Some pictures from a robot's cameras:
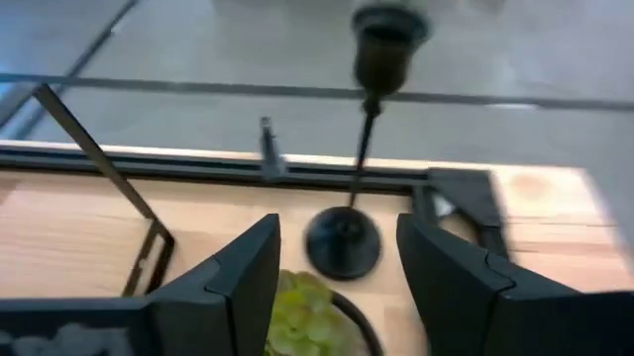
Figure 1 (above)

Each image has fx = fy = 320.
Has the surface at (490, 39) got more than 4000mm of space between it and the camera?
No
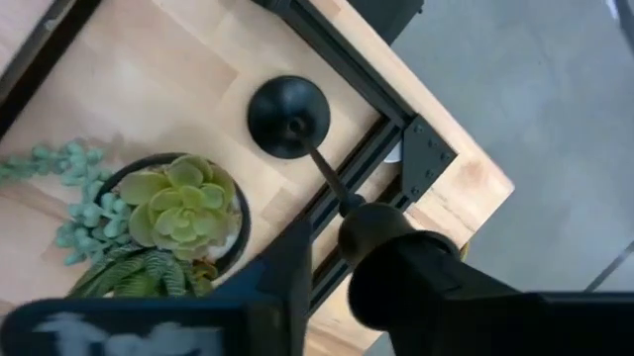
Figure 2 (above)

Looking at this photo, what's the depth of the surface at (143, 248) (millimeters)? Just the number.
193
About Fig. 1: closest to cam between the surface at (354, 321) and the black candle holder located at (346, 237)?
surface at (354, 321)
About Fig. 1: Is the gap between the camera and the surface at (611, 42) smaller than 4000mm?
Yes
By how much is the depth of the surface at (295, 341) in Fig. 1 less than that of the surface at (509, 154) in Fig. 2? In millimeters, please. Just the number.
1221
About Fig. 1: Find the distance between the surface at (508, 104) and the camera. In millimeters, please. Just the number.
1637
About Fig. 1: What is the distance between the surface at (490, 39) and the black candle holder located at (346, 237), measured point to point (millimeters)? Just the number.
2195
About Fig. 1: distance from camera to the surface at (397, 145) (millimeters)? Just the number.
1478
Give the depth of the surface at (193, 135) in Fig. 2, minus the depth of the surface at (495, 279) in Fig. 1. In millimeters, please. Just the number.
188
